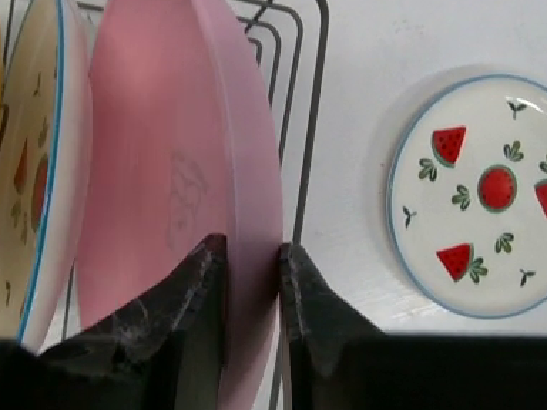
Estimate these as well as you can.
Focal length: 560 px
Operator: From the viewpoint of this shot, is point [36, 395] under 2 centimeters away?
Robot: nope
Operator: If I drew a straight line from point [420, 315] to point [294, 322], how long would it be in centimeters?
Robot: 41.2 centimeters
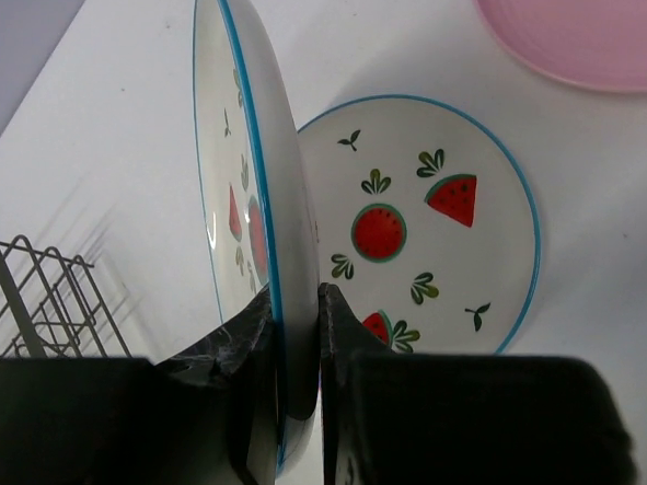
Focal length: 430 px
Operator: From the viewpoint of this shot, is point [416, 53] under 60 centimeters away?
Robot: yep
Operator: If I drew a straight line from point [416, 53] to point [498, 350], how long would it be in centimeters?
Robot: 20.8 centimeters
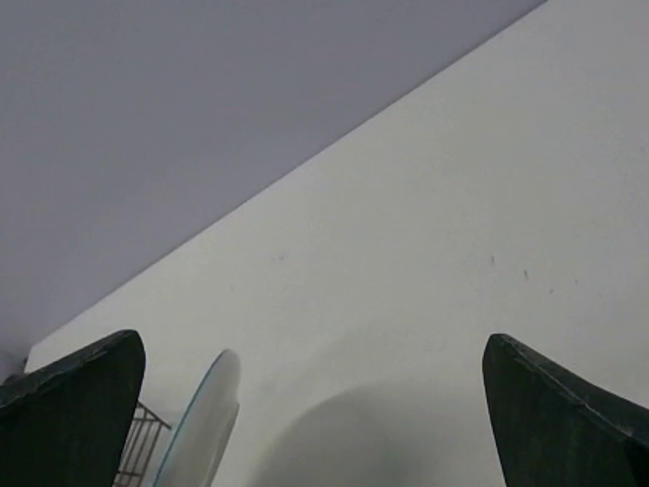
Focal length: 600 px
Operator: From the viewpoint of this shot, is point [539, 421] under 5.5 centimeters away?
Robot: nope
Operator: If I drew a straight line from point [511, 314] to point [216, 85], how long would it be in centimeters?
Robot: 44.6 centimeters
